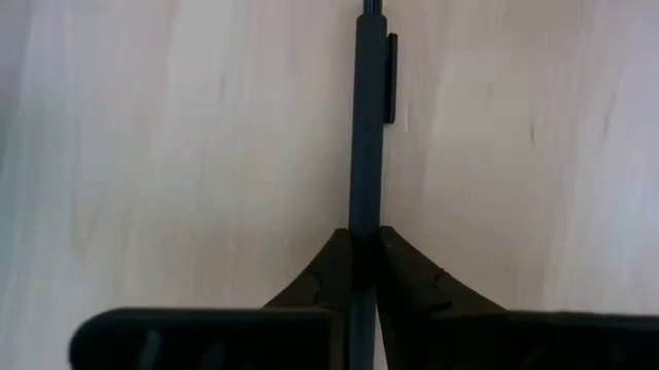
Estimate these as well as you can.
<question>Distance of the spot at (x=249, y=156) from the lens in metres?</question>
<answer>0.109 meters</answer>
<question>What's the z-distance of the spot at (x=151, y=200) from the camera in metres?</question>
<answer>0.109 meters</answer>
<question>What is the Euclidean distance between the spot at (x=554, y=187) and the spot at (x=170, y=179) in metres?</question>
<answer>0.126 meters</answer>
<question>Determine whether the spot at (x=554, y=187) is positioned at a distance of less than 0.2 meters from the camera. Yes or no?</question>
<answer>Yes</answer>
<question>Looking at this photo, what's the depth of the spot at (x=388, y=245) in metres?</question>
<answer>0.089 meters</answer>
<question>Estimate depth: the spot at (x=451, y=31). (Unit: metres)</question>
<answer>0.110 meters</answer>
